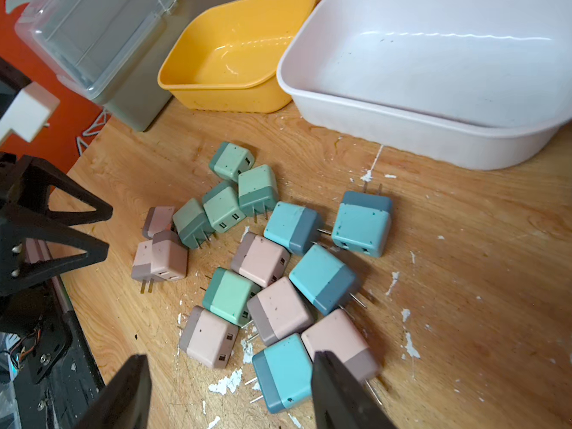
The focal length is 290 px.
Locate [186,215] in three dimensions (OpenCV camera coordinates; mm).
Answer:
(-115, 0, 314)

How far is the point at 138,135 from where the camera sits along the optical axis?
0.451m

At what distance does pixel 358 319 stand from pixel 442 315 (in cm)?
5.3

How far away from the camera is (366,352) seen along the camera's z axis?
0.203m

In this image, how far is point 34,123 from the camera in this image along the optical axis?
0.154m

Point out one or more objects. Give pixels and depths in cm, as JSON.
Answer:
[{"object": "light blue plug", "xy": [286, 372], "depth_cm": 21.4}]

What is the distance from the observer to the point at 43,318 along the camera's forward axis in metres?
0.347

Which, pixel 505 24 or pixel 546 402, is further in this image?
pixel 505 24

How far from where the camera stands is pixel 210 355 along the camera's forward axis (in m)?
0.241

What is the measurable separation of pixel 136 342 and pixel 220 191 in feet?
0.593

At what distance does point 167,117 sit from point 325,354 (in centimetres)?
44.2

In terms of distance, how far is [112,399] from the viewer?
0.223ft

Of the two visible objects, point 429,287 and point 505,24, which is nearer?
point 429,287

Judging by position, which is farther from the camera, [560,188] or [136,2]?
[136,2]

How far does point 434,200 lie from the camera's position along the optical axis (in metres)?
0.254

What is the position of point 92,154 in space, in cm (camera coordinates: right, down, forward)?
(-36.5, -10.6, 48.3)

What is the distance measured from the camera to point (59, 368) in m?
0.308

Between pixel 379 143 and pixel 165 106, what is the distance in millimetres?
350
